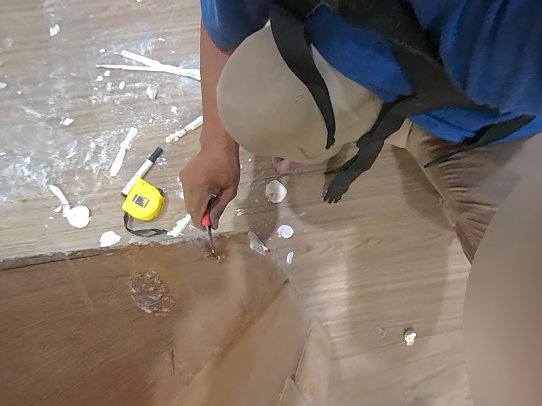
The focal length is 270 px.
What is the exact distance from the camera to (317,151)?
31.1 centimetres

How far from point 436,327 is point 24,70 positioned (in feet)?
3.817

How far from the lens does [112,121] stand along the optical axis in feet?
2.201

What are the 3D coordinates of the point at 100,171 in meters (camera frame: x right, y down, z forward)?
(-0.403, -0.075, 0.641)

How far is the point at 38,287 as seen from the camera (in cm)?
16.5

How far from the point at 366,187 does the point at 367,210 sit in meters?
0.057

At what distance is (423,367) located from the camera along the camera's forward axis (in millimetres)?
520

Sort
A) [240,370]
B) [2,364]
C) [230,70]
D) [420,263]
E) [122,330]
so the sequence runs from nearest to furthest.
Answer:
1. [2,364]
2. [122,330]
3. [240,370]
4. [230,70]
5. [420,263]

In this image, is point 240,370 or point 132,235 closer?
point 240,370

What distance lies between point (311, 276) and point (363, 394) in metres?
0.235

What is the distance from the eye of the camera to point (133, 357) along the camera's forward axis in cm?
18.3

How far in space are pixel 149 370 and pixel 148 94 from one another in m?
0.675

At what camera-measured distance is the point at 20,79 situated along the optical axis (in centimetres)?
70.5

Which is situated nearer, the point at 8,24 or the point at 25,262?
the point at 25,262

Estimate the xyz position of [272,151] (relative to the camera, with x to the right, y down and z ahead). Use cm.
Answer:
(0.1, -6.2, 32.7)

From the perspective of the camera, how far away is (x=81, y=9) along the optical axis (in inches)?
30.17

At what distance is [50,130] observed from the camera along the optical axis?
669mm

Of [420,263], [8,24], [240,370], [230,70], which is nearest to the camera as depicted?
[240,370]

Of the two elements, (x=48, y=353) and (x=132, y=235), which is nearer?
(x=48, y=353)

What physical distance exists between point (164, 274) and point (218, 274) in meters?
0.096

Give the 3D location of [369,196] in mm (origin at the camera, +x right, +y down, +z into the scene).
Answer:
(228, -16, 623)

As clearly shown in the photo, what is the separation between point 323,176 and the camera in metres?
0.626

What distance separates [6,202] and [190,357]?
68.7cm
